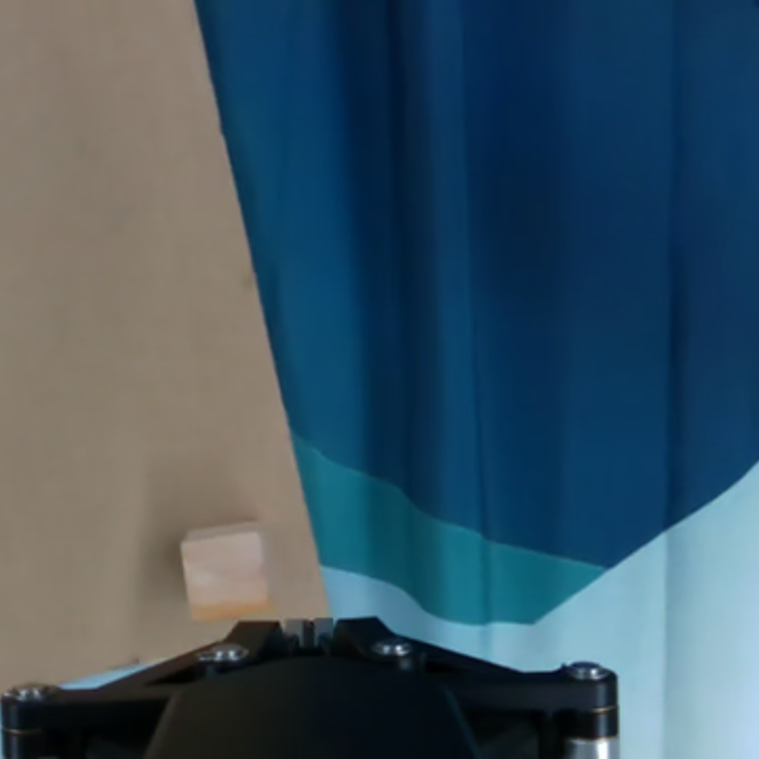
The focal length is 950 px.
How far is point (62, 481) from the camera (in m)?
0.396
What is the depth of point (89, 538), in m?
0.397
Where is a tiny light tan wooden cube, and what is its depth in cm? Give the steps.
Position in the image: (220, 549)
Edge pixels: (187, 577), (264, 568)
Apparent size = √((264 − 187)² + (577 − 568)²) = 78 px
Actual size ≈ 3.0 cm
Distance from the camera = focal length × actual size ÷ apparent size = 950 × 3.0 ÷ 78 = 36.5 cm
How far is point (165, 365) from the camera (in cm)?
39.8
